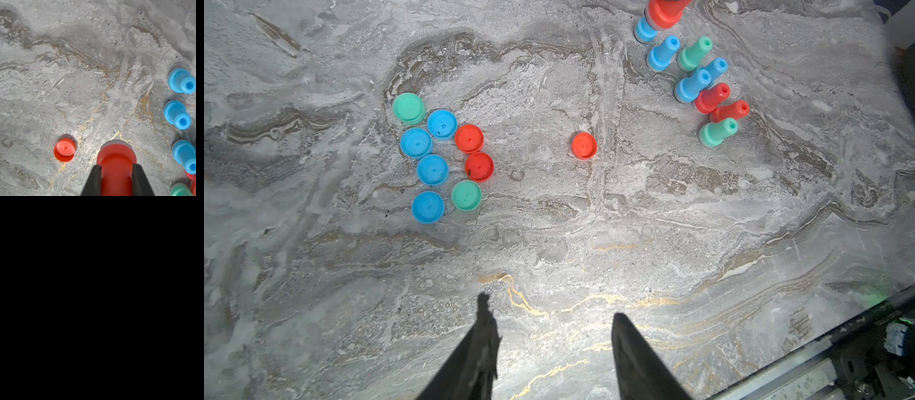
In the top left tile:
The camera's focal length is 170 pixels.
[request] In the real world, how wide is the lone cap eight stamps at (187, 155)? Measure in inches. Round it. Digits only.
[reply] 1
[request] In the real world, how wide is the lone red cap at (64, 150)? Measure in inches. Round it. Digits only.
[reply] 1
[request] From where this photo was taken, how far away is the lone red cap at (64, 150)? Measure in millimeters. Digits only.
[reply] 214
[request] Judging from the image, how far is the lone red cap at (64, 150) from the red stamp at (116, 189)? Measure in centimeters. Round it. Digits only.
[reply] 15
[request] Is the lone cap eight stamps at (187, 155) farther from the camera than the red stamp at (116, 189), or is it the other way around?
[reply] lone cap eight stamps
